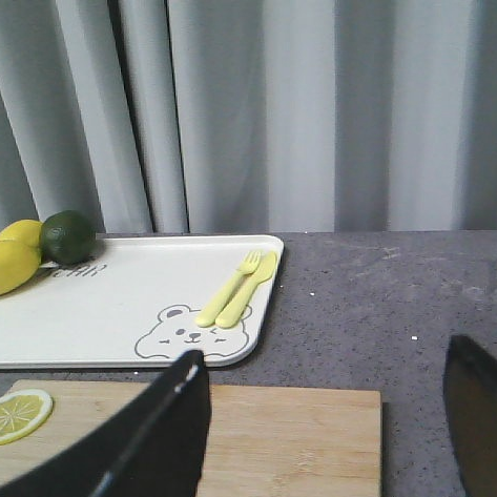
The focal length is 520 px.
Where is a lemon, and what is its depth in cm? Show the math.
Pixel: (14, 262)
Edge pixels: (14, 241), (14, 288)
Size in pixels = 288 - 241 = 47 px
Physical size ~ 5.6 cm
Depth = focal length * physical size / size in pixels = 520 * 5.6 / 47 = 62.0 cm
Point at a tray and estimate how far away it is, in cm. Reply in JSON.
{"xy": [115, 310], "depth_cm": 58.0}
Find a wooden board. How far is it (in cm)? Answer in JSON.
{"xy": [292, 446], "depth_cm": 38.1}
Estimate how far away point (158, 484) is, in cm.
8.1
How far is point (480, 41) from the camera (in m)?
0.630
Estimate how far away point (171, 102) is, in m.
0.690
